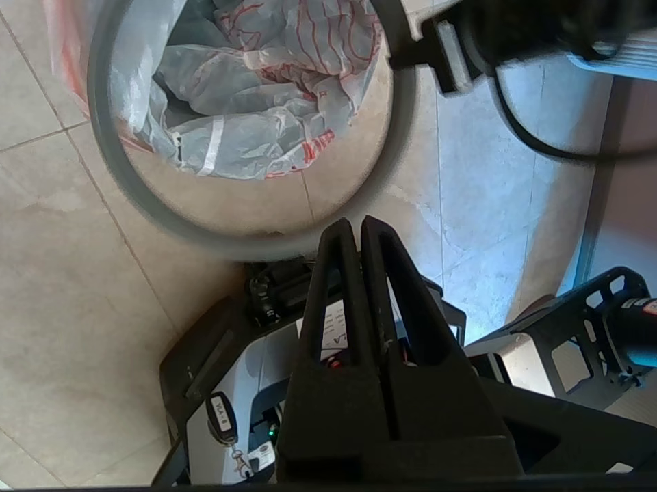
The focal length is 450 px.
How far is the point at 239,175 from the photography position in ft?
1.328

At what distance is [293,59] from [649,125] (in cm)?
100.9

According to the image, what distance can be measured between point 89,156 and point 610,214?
129.0 cm

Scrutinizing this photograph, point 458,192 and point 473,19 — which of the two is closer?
point 473,19

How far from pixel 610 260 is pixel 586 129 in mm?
421

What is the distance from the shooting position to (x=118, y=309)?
0.709 m

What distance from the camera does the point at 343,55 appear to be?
1.370ft

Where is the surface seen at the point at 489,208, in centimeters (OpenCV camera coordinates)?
(39.0, -9.0, 108.9)

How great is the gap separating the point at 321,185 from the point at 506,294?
75.5 centimetres

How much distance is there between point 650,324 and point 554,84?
66.9cm

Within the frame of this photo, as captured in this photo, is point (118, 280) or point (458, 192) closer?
point (118, 280)

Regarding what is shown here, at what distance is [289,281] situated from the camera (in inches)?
26.00

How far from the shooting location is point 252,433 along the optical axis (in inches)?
25.15

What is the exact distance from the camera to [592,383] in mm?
577

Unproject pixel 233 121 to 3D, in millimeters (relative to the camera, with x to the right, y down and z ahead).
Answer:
(-86, -112, 400)

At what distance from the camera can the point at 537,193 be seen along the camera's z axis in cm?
115.6

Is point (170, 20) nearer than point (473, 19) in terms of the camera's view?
No

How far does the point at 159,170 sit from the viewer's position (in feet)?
2.136

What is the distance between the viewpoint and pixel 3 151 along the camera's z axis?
54.2 cm

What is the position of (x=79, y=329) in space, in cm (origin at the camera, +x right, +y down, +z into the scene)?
(-39.5, 13.3, 68.9)

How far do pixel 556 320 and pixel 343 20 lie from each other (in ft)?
1.419

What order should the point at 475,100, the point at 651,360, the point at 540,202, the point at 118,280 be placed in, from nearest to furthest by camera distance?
the point at 651,360
the point at 118,280
the point at 475,100
the point at 540,202

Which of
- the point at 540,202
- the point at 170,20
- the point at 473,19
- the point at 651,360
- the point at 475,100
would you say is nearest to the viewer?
the point at 473,19
